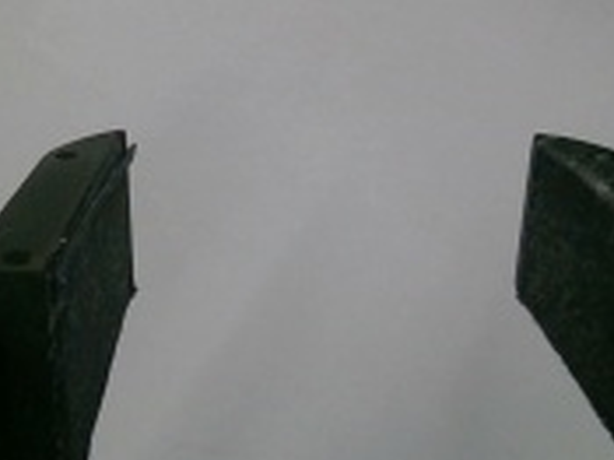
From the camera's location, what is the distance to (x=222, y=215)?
0.201m

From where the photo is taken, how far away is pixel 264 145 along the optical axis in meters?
0.211

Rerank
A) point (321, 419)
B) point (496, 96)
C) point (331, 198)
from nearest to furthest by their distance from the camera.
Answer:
1. point (321, 419)
2. point (331, 198)
3. point (496, 96)

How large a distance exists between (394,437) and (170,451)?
0.054 m

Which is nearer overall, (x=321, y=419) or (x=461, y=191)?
(x=321, y=419)

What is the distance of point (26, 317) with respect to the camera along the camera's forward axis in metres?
0.072

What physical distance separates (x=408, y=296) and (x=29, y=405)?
0.141 meters

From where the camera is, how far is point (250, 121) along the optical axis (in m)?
0.213

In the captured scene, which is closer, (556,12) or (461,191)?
(461,191)

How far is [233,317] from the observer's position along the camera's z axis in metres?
0.192

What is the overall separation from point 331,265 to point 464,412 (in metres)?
0.049

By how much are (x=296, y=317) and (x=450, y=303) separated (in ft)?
0.138

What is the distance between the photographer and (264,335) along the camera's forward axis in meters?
0.193

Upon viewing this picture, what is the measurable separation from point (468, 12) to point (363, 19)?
3.6 cm

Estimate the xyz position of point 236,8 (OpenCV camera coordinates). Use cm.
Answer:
(-2.1, -6.7, 22.5)

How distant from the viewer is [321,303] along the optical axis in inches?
7.83

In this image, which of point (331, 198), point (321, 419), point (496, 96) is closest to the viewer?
point (321, 419)

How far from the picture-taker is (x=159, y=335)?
187 millimetres

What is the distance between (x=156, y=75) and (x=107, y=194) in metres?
0.128

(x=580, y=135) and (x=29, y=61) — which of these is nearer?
(x=29, y=61)

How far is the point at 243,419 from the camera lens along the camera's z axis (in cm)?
18.5

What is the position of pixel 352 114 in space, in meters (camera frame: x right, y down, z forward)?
(0.013, -0.034, 0.221)

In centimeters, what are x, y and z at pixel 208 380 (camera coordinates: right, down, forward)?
(-2.4, 3.6, 18.6)
